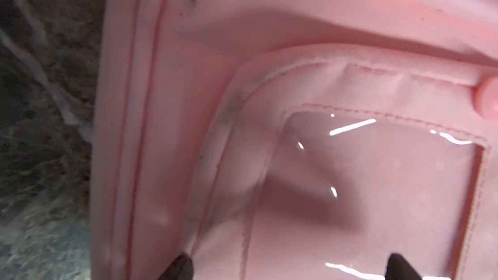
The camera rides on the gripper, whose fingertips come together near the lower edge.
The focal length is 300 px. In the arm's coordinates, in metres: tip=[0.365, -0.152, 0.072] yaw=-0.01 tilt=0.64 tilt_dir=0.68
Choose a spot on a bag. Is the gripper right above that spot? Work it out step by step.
Bag: at (384, 76)
Where the gripper would land: (271, 260)
Gap right in the image ≈ 0.025 m
Gap up in the image ≈ 0.057 m
Image right, in the arm's axes = (cos(yaw), sin(yaw)) = (cos(-0.01), sin(-0.01)) = (1.000, -0.010)
Image up, in the arm's axes = (-sin(yaw), cos(yaw)) = (0.010, 1.000)
Move = gap right × image right + gap up × image up = 0.025 × (1.000, -0.010) + 0.057 × (0.010, 1.000) = (0.026, 0.057) m
Goal = tip + move = (0.365, -0.152) + (0.026, 0.057) = (0.391, -0.095) m
Distance to move = √(0.026² + 0.057²) = 0.063 m
Lined up (within 0.02 m)? 0.063 ≥ 0.02, so no
